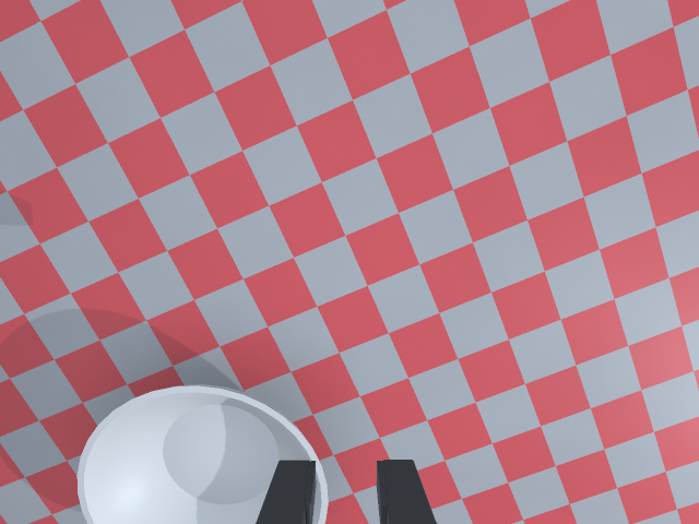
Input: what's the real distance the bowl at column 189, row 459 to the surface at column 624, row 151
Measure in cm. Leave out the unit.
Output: 25.1
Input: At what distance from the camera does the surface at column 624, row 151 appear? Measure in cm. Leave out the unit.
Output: 18.6
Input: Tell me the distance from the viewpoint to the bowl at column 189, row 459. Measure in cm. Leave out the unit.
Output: 22.0
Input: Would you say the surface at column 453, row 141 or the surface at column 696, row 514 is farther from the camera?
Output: surface at column 696, row 514
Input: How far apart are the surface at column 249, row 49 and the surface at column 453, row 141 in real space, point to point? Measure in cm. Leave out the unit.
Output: 9.3
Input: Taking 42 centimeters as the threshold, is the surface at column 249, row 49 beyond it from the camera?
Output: no
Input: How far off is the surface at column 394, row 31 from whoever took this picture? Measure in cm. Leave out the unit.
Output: 17.4
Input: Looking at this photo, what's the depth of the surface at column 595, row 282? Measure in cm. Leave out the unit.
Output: 20.0
